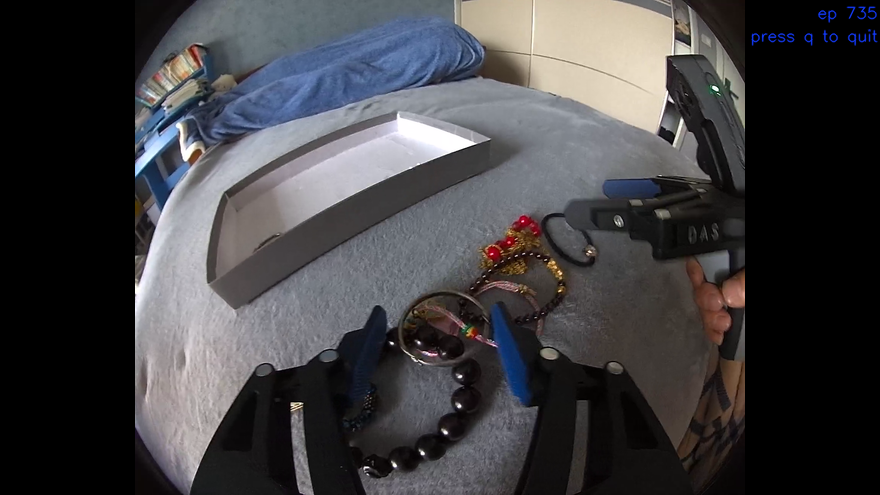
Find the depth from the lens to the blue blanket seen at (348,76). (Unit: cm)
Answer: 67.9
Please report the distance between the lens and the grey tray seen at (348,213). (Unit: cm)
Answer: 16.6
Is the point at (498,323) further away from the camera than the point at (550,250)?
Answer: no
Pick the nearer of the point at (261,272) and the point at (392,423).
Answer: point at (392,423)
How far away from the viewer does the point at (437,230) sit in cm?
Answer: 18.6
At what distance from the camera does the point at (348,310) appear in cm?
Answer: 13.9
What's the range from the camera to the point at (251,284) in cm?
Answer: 13.4
